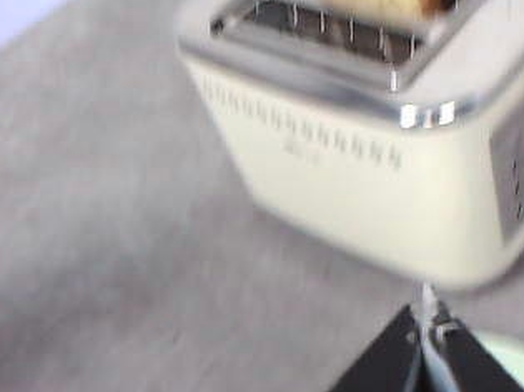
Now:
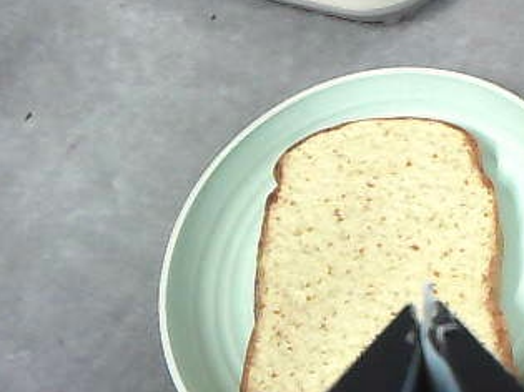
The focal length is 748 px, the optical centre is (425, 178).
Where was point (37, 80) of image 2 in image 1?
[184, 308]
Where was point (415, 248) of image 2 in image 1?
out of view
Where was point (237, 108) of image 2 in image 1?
[342, 350]
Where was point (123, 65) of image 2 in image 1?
[254, 303]
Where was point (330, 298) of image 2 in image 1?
out of view
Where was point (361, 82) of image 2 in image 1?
hidden
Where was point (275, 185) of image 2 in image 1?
out of view
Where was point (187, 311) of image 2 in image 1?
out of view
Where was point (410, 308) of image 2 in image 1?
on the gripper
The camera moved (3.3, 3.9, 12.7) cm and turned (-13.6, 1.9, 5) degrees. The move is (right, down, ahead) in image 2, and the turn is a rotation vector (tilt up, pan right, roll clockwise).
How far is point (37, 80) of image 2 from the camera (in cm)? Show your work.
Match in image 1: (184, 308)
Lens distortion: small
Without the rotation = (184, 308) rotated by (13.6, -1.9, -5) degrees = (165, 151)
Disparity in x = 165 - 37 = 128 px
Pixels from centre = 165 - 425 = -260 px
Depth = (focal length × move right - pixels from centre × move ahead) / disparity = (748 × 3.3 - (-260) × 12.7) / 128 = (2468.4 - (-3302)) / 128 = 5770.4 / 128 = 45.1 cm
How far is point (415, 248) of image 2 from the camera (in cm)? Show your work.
Match in image 1: out of view, so can't triangulate
Estimated depth ≈ 33.2 cm
